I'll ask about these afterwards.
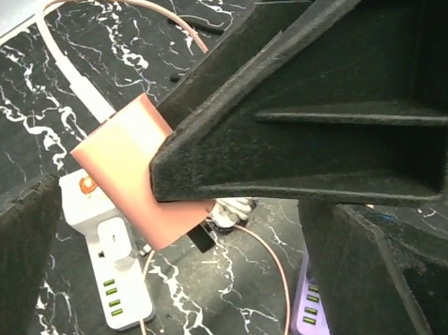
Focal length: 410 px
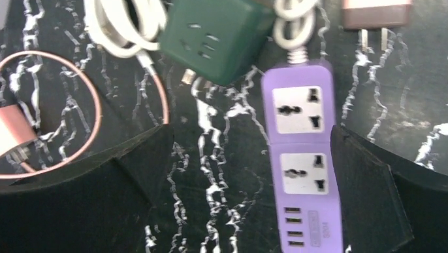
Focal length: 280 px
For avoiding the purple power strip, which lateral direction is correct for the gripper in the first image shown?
left

